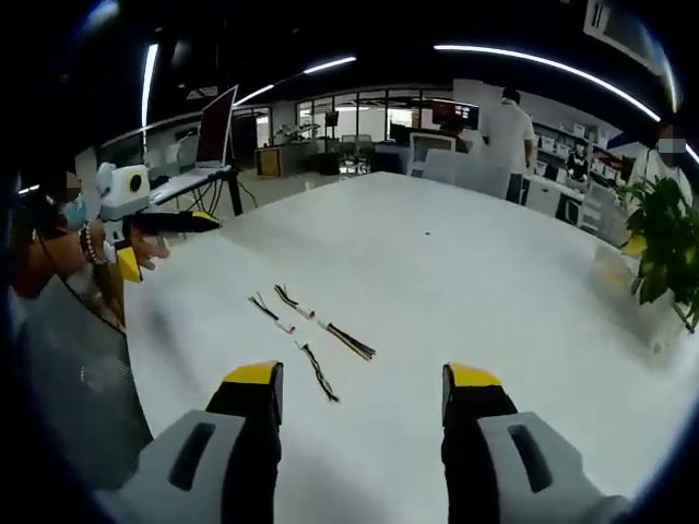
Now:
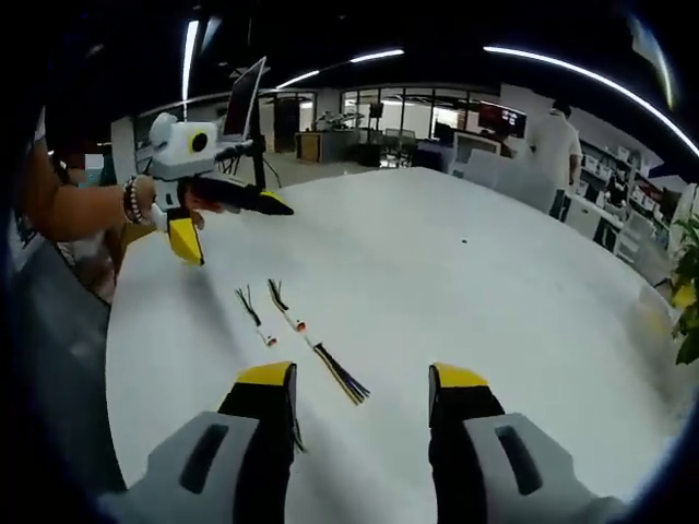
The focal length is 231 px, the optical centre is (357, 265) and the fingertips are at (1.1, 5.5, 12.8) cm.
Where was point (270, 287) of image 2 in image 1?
[278, 290]
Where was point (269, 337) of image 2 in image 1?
[289, 326]
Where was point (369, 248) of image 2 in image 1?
[349, 249]
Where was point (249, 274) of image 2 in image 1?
[254, 283]
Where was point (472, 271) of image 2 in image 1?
[441, 258]
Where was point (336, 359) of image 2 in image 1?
[345, 332]
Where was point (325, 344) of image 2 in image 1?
[333, 323]
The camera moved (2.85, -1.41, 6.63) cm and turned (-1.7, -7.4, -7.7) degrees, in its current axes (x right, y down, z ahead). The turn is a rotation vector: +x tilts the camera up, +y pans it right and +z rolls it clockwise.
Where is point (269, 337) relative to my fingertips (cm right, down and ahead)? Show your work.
In image 1: (289, 326)
Lens distortion: small
With the camera's turn undone = (289, 326) rotated by (1.7, 7.4, 7.7) degrees = (314, 310)
Shift in x = 314 - 269 = 45 px
Pixels from centre = 314 - 357 = -43 px
Depth = (focal length × move right - pixels from centre × move ahead) / shift = (231 × 2.85 - (-43) × 6.63) / 45 = (658.35 - (-285.09)) / 45 = 943.44 / 45 = 21.0 cm
Right of the camera ≈ -8.8 cm
Down from the camera ≈ 7.2 cm
From the fingertips = (right, down, depth) - fingertips = (-8.8, 7.2, 21.0) - (1.1, 5.5, 12.8) = (-9.9, 1.7, 8.2) cm
Between the fingers? no
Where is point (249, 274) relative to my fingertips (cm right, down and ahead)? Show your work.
In image 1: (254, 283)
Lens distortion: small
With the camera's turn undone = (254, 283) rotated by (1.7, 7.4, 7.7) degrees = (287, 264)
Shift in x = 287 - 249 = 38 px
Pixels from centre = 287 - 357 = -70 px
Depth = (focal length × move right - pixels from centre × move ahead) / shift = (231 × 2.85 - (-70) × 6.63) / 38 = (658.35 - (-464.1)) / 38 = 1122.45 / 38 = 29.5 cm
Right of the camera ≈ -14.9 cm
Down from the camera ≈ 1.3 cm
From the fingertips = (right, down, depth) - fingertips = (-14.9, 1.3, 29.5) - (1.1, 5.5, 12.8) = (-16.0, -4.2, 16.7) cm
Between the fingers? no
